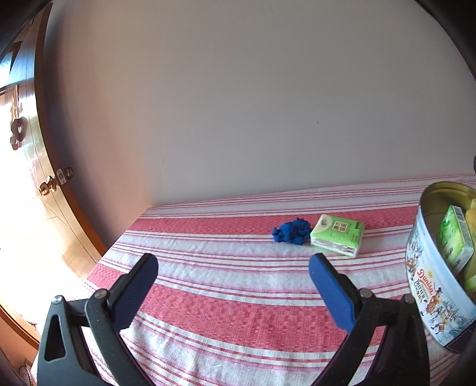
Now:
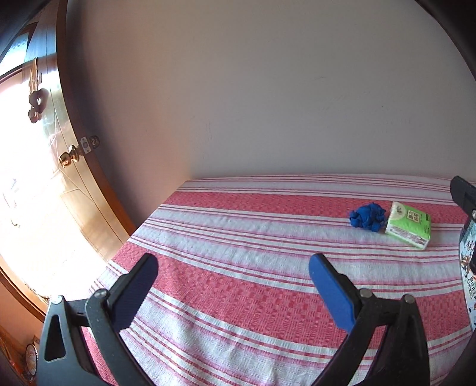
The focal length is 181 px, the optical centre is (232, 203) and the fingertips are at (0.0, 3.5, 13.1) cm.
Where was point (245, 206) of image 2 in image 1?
[190, 229]
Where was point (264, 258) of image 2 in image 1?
[196, 272]
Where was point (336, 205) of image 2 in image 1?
[267, 222]
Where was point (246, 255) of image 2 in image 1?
[183, 270]
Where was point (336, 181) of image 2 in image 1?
[267, 201]
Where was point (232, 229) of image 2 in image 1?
[176, 249]
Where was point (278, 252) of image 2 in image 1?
[208, 267]
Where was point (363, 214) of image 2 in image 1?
[285, 230]
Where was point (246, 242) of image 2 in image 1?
[185, 259]
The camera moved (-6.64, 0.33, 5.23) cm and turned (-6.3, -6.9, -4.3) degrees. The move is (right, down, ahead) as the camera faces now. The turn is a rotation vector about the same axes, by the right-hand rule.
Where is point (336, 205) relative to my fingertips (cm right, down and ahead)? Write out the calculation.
Same point in image 1: (267, 222)
Lens distortion: too large to triangulate
Estimated depth ~ 25.0 cm
Right of the camera ~ 16.2 cm
Down from the camera ~ 0.3 cm
From the fingertips = (right, down, depth) - fingertips = (16.2, 0.3, 25.0) - (0.0, 3.5, 13.1) = (16.2, -3.2, 11.9) cm
Is that point where the fingertips would close? no
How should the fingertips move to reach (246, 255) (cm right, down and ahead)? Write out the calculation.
Same point in image 1: (183, 270)
Lens distortion: too large to triangulate
Estimated depth ~ 22.1 cm
Right of the camera ~ 1.7 cm
Down from the camera ~ 6.6 cm
From the fingertips = (right, down, depth) - fingertips = (1.7, 6.6, 22.1) - (0.0, 3.5, 13.1) = (1.7, 3.1, 9.0) cm
Is that point where the fingertips would close? no
